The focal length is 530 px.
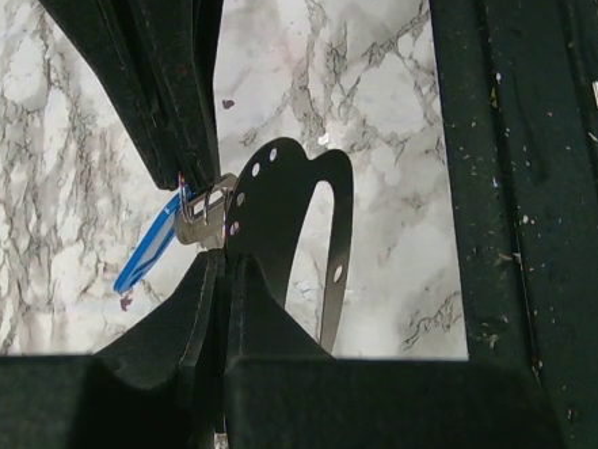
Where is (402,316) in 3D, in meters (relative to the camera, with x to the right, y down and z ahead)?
(0.055, 0.050, 0.298)

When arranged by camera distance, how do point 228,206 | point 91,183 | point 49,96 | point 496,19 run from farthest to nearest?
point 49,96
point 91,183
point 496,19
point 228,206

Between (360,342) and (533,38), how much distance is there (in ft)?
0.674

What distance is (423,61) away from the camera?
1.093ft

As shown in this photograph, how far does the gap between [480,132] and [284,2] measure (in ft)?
0.548

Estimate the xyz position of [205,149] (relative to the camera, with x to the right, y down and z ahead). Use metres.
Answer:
(-0.024, -0.019, 0.134)

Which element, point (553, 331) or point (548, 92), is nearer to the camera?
point (553, 331)

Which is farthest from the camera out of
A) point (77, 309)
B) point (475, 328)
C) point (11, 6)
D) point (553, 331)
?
point (11, 6)

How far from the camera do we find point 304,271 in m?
0.319

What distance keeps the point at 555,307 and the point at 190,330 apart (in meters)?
0.244

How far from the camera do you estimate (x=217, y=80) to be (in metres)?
0.373

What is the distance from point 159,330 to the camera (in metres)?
0.088

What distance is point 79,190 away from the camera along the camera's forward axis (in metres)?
0.381

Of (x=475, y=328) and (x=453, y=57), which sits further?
(x=453, y=57)

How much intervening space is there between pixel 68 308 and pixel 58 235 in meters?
0.056

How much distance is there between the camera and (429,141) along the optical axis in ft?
1.043

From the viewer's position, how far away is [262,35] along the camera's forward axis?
373 mm

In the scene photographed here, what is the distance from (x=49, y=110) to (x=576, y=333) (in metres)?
0.394

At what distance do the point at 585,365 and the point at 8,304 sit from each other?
0.363m

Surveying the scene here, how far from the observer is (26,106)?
420mm

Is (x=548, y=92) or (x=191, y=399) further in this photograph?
(x=548, y=92)

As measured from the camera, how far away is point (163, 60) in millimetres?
113

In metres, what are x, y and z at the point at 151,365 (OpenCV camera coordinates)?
(-0.020, 0.019, 0.072)
